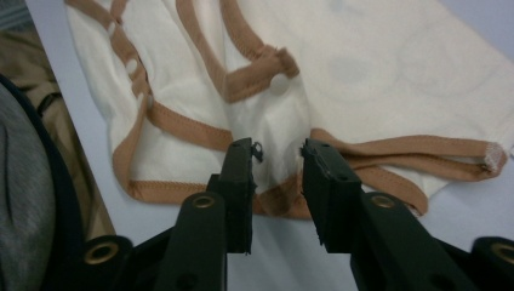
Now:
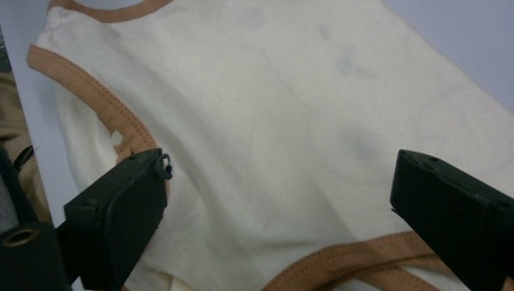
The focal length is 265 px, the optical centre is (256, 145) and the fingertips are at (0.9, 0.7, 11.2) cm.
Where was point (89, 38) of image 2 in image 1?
out of view
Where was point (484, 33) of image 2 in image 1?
out of view
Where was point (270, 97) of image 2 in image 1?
[268, 33]
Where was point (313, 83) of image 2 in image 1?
[306, 20]
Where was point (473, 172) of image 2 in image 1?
[449, 93]
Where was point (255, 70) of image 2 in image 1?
[253, 10]
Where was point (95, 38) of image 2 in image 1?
out of view
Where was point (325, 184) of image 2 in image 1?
[316, 103]
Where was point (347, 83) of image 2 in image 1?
[337, 19]
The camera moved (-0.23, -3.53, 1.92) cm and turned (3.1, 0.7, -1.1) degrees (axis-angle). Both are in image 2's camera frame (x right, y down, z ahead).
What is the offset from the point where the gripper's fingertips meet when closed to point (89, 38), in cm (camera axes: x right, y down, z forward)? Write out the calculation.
Match in image 1: out of view, so can't triangulate
Estimated depth: about 15.7 cm
Right of the camera: about -10.1 cm
Down from the camera: about -6.4 cm
From the fingertips = (right, down, depth) - fingertips = (-10.1, -6.4, 15.7) - (0.9, 0.7, 11.2) = (-11.0, -7.1, 4.5) cm
Is that point where the fingertips would close? no
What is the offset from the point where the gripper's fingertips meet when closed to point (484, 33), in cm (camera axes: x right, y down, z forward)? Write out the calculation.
Match in image 1: out of view, so can't triangulate
Estimated depth: about 18.3 cm
Right of the camera: about 15.9 cm
Down from the camera: about -7.8 cm
From the fingertips = (right, down, depth) - fingertips = (15.9, -7.8, 18.3) - (0.9, 0.7, 11.2) = (15.0, -8.5, 7.1) cm
Is that point where the fingertips would close? no
